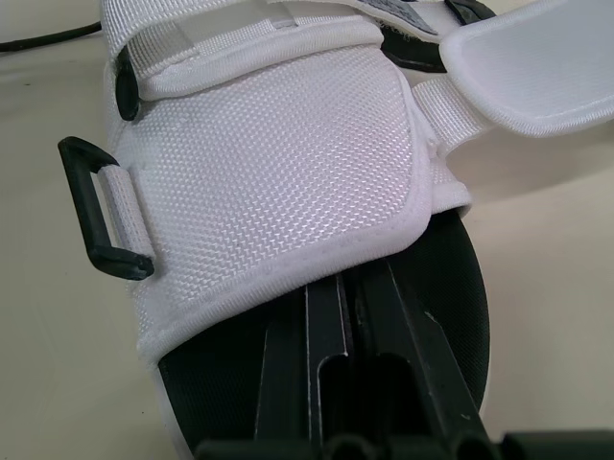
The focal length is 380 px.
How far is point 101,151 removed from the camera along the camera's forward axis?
3.31 inches

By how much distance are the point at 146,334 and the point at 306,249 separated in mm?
42

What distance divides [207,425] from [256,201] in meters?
0.048

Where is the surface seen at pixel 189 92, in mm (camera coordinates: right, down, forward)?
(-30, -35, 92)

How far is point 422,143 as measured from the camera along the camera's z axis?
0.289 ft

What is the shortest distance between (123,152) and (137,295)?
0.037 metres

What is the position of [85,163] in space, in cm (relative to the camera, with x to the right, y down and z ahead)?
(-4.9, -1.5, 8.1)

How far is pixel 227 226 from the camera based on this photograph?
0.078 m

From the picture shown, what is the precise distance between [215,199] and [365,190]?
32 mm

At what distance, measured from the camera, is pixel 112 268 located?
0.237 ft

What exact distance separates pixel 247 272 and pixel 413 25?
90mm

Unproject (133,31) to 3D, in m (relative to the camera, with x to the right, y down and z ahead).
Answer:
(-0.042, -0.048, 0.089)

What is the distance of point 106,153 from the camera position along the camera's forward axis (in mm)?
85

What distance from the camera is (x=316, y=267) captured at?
0.223 ft

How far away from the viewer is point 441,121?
10.6 centimetres

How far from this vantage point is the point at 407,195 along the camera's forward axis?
7.6 cm

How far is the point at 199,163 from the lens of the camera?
0.086m
